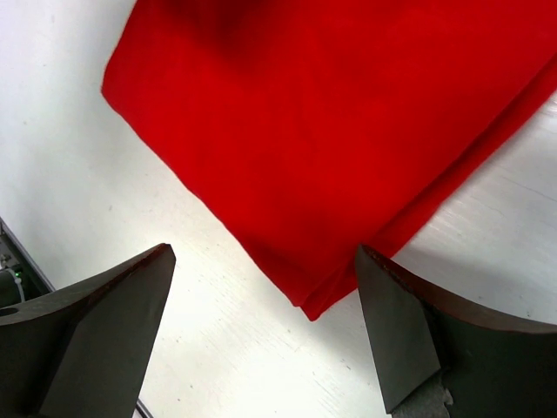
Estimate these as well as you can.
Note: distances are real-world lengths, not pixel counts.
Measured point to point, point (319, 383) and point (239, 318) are 7.3cm apart.
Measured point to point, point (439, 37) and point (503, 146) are 5.1cm apart.
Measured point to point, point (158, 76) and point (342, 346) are 21.2cm apart.
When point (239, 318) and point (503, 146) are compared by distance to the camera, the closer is point (503, 146).
